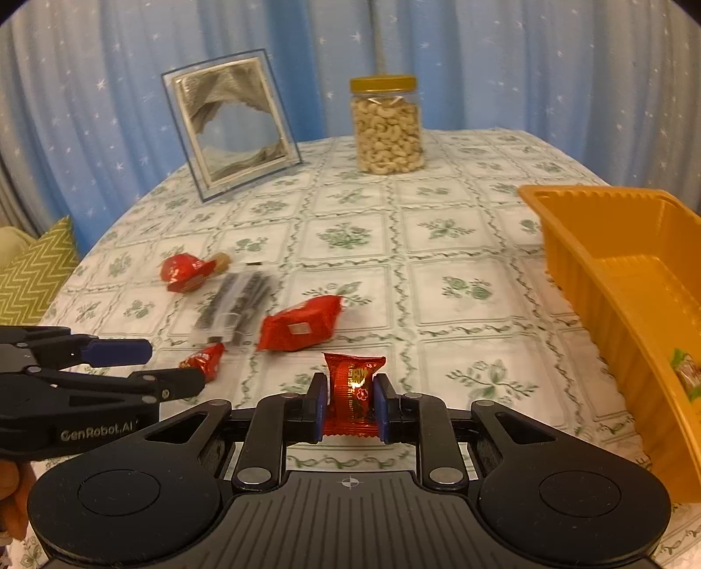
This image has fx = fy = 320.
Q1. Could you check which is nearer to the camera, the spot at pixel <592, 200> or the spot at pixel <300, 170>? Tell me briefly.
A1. The spot at pixel <592, 200>, it seems.

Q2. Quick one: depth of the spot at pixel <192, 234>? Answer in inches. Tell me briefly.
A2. 14.5 inches or so.

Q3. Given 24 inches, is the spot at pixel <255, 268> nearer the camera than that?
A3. Yes.

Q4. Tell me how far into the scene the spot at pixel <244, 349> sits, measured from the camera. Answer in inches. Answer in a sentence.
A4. It's roughly 8.7 inches from the lens.

